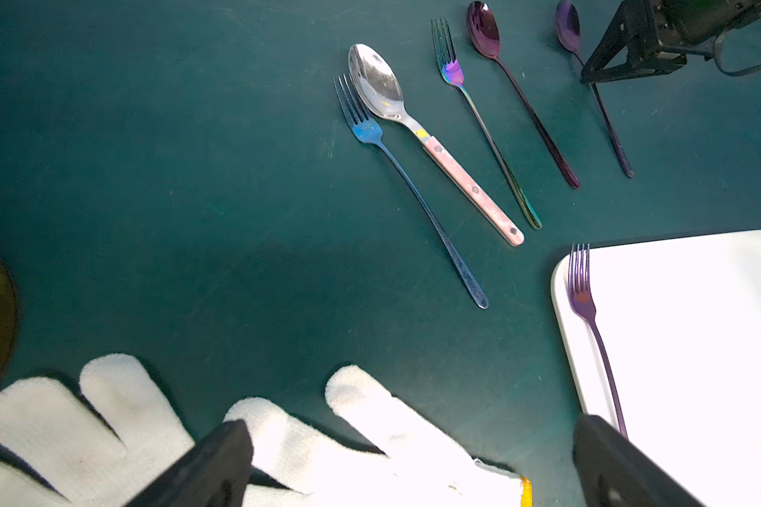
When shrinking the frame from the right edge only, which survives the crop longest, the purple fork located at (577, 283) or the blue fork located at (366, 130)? the blue fork
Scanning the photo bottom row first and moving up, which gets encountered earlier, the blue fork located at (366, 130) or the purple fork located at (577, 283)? the purple fork
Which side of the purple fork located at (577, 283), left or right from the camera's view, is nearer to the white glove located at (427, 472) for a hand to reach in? left
